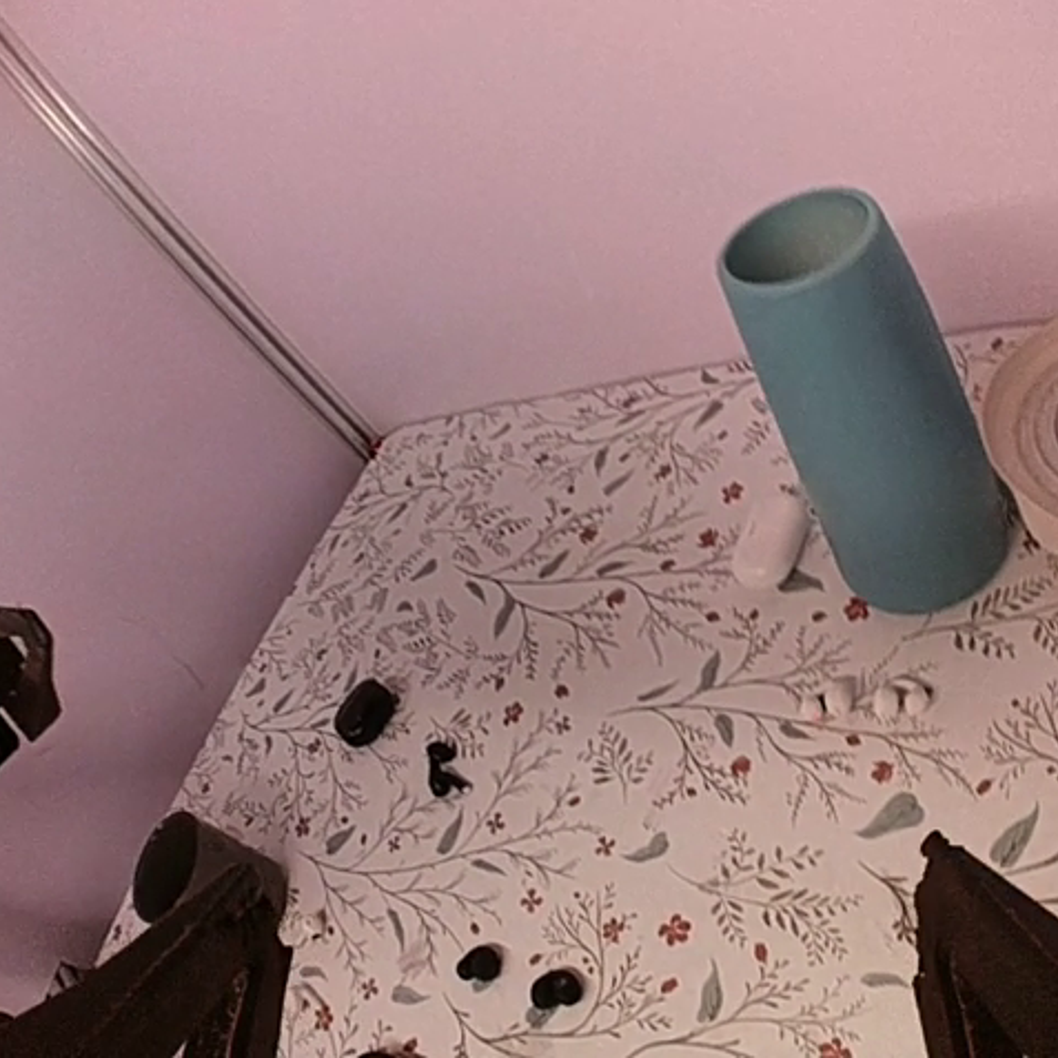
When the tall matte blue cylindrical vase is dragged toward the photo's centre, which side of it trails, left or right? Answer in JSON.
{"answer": "right"}
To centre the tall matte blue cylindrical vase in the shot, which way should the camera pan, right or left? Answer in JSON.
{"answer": "right"}
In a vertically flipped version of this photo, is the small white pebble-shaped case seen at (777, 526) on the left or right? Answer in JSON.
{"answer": "right"}
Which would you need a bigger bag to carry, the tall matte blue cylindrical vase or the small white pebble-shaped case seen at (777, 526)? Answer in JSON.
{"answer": "the tall matte blue cylindrical vase"}
